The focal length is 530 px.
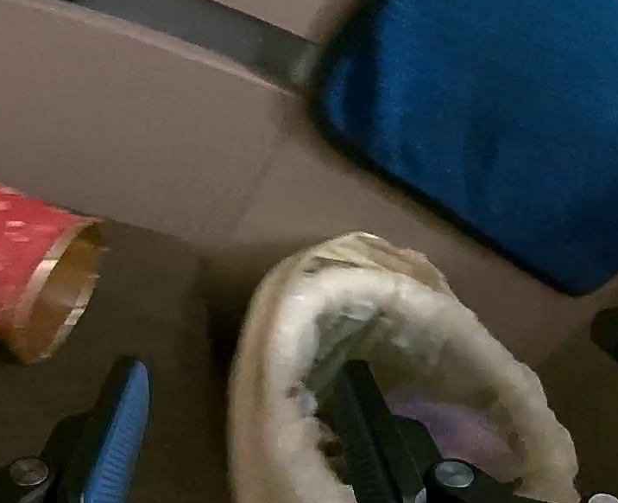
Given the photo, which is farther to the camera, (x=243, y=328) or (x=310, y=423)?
(x=243, y=328)

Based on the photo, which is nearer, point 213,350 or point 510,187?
point 213,350

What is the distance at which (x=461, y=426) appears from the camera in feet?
1.167

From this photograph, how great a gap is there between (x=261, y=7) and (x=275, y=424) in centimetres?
19.2

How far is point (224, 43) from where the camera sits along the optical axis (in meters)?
0.251

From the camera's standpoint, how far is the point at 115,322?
0.245 m

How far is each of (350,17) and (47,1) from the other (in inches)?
5.84

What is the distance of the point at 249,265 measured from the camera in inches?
13.51

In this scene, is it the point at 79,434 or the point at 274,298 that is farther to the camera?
the point at 274,298

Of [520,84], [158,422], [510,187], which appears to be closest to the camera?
[158,422]

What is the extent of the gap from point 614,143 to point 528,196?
80 mm

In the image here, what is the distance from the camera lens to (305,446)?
0.713ft

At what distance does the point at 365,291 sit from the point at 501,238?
0.368ft

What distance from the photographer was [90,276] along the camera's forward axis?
23.4 centimetres

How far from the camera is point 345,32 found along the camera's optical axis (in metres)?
0.243

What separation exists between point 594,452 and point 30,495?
0.557 m

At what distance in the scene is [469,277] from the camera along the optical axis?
0.406m

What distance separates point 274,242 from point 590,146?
22.9cm

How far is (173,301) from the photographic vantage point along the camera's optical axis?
278mm

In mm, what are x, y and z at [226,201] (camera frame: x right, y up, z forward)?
(-48, 29, 307)

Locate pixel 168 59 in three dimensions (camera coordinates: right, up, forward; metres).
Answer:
(-0.067, 0.094, 0.241)

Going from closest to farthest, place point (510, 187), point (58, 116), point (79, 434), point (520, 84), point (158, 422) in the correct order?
point (79, 434) → point (158, 422) → point (58, 116) → point (520, 84) → point (510, 187)

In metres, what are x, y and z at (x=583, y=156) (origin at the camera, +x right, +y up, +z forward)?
(0.194, 0.063, 0.332)
